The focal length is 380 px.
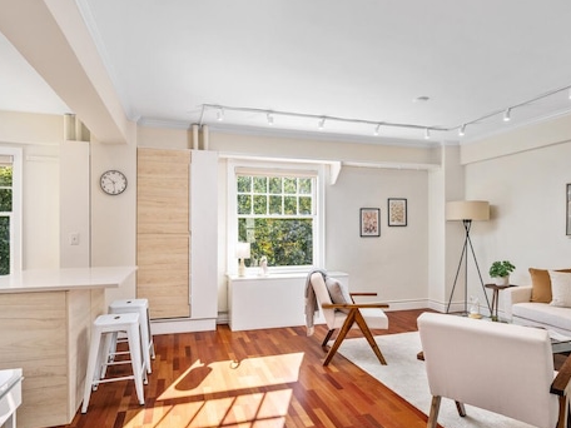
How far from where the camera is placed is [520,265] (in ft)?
16.2

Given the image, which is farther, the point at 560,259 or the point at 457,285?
the point at 457,285

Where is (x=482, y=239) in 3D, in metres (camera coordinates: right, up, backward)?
(2.98, -0.39, -5.59)

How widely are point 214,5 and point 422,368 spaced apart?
3410 mm

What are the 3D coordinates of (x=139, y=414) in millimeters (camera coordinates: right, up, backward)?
(-1040, -1438, -2653)

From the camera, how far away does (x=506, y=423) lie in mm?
2395

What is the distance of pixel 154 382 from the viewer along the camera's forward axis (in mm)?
3226

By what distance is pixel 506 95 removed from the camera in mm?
3920

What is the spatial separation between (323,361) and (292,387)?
68cm

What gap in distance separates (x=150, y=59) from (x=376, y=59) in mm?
1836

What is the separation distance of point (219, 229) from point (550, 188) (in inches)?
170

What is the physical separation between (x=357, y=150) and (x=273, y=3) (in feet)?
11.4

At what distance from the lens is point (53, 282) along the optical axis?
8.38 feet

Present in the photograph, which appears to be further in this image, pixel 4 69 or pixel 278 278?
pixel 278 278

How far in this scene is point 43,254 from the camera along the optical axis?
458 cm

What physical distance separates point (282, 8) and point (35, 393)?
2942mm

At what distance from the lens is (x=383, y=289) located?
5.97 m

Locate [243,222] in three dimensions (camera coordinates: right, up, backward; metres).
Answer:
(-0.60, -0.13, -5.48)

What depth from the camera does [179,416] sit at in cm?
262

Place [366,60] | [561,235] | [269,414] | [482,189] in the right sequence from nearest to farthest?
1. [269,414]
2. [366,60]
3. [561,235]
4. [482,189]

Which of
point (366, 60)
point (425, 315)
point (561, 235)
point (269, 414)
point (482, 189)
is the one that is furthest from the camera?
point (482, 189)

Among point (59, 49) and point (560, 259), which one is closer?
point (59, 49)

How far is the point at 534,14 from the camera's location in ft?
8.04
